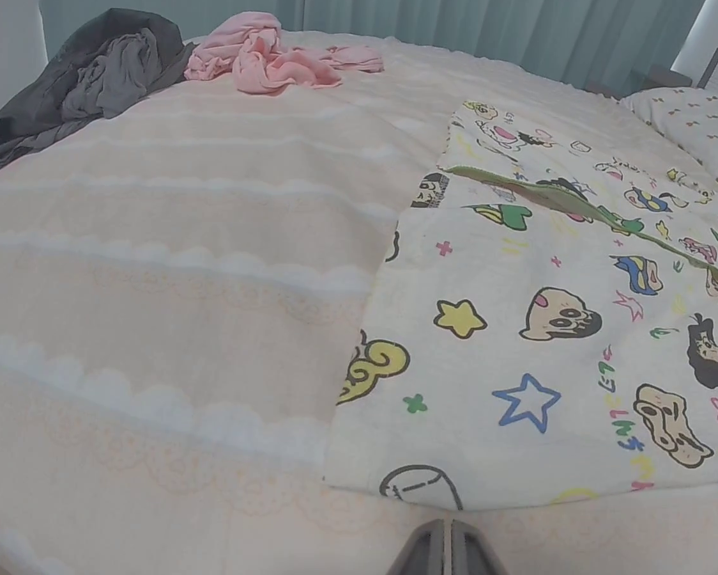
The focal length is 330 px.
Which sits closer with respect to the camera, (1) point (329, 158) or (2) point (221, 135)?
(1) point (329, 158)

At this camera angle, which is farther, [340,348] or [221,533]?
[340,348]

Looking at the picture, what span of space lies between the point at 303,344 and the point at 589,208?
22.8 cm

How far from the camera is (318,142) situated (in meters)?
0.28

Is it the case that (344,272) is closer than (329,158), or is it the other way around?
(344,272)

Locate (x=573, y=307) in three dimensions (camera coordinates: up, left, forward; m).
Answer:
(-0.007, -0.110, 0.148)

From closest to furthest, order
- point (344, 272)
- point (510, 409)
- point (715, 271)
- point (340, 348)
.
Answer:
point (510, 409) < point (340, 348) < point (344, 272) < point (715, 271)

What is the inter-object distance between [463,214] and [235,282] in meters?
0.12

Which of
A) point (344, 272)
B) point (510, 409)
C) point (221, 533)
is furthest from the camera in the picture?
point (344, 272)

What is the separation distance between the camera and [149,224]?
19.7 cm

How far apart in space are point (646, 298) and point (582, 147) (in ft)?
0.93

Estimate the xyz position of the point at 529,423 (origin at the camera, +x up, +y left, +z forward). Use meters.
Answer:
(-0.050, -0.063, 0.105)

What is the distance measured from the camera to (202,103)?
1.295 feet

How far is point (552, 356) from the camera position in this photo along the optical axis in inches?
4.97

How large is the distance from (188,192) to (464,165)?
19.8cm

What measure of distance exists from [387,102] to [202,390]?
0.37 metres

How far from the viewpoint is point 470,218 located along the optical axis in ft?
0.56

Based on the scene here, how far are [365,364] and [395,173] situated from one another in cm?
16.9

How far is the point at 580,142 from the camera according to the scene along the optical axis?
0.36 metres

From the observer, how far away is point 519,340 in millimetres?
132

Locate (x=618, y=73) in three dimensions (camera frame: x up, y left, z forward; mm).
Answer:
(1121, -1144, 1179)

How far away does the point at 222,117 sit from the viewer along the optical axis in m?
0.35

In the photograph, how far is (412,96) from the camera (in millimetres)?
429
